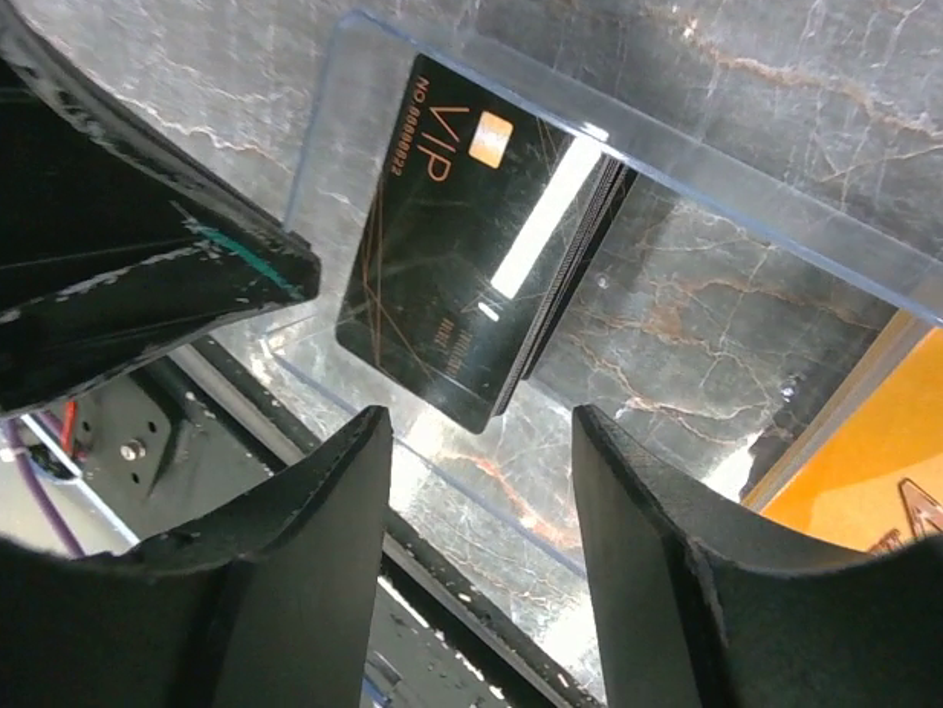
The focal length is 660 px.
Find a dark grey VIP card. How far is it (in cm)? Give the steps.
Pixel: (488, 181)
Endpoints: (413, 390), (513, 106)
Apparent size = √((513 − 413)² + (390 − 106)²) = 301 px
True size ≈ 7.8 cm
Depth = focal length × true size / apparent size = 660 × 7.8 / 301 = 17.1 cm
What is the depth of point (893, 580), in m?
0.037
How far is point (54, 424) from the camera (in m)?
0.362
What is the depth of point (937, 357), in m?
0.132
